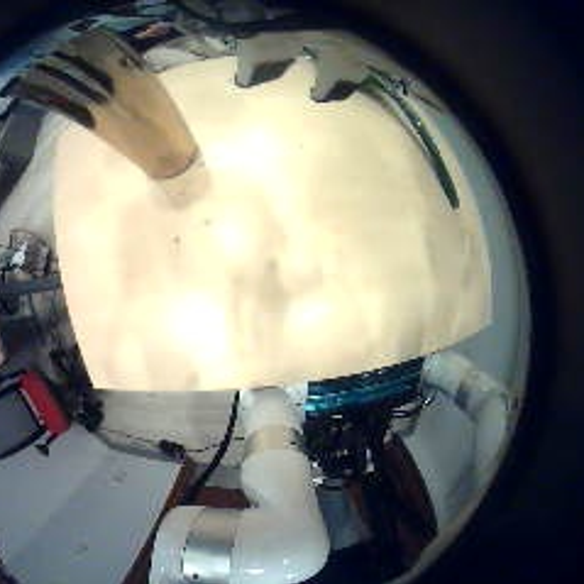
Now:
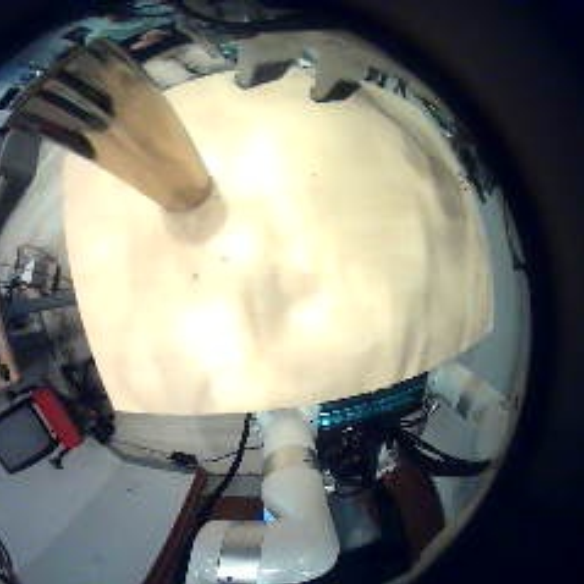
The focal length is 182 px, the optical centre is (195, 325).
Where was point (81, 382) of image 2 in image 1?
[70, 367]
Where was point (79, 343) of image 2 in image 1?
[67, 328]
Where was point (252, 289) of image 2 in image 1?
[241, 263]
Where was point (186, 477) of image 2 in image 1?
[172, 467]
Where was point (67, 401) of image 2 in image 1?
[54, 387]
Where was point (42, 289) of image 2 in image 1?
[33, 272]
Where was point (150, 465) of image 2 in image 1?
[137, 454]
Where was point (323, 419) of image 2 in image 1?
[311, 403]
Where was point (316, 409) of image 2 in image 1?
[303, 390]
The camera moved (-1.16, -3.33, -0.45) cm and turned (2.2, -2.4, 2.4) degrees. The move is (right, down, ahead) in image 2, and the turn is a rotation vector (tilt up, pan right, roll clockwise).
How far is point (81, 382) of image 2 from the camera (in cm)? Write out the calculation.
In image 1: (70, 367)
Lens distortion: too large to triangulate
Depth by eye ≈ 151.8 cm
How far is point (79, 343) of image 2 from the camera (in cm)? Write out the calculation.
In image 1: (67, 328)
Lens distortion: too large to triangulate
Depth by eye ≈ 146.5 cm
